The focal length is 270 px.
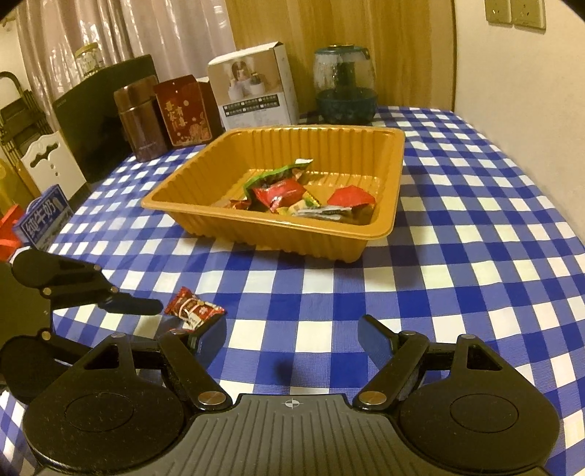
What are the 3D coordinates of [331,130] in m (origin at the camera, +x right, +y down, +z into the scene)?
(0.053, -0.165, 0.342)

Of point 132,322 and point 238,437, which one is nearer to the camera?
point 238,437

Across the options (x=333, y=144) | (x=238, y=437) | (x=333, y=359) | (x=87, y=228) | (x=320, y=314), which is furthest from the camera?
(x=87, y=228)

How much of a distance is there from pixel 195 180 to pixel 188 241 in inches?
3.34

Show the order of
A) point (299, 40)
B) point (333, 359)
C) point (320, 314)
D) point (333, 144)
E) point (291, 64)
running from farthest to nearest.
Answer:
point (291, 64), point (299, 40), point (333, 144), point (320, 314), point (333, 359)

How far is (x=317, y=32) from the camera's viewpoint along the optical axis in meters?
0.445

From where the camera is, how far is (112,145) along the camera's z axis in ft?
2.392

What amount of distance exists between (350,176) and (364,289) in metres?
0.191

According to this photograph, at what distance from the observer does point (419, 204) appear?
0.301 m

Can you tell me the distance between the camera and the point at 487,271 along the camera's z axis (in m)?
0.215

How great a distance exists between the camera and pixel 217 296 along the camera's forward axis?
25.2 cm

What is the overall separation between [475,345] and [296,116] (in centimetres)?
56.7

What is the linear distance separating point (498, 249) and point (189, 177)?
383 mm

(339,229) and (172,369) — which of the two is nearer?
(172,369)

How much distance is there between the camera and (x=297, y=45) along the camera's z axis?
46.9 cm

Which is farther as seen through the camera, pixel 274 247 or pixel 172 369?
pixel 274 247

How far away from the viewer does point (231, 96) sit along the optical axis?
44.7cm

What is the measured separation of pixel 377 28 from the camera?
42.2 cm

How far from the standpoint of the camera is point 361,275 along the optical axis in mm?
242

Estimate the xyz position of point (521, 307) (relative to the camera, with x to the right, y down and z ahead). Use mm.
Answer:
(207, 48, 179)

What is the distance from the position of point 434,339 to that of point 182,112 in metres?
0.594

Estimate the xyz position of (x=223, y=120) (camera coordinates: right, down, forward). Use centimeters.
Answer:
(-13.4, -26.2, 48.4)

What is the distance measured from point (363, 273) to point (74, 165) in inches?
63.78
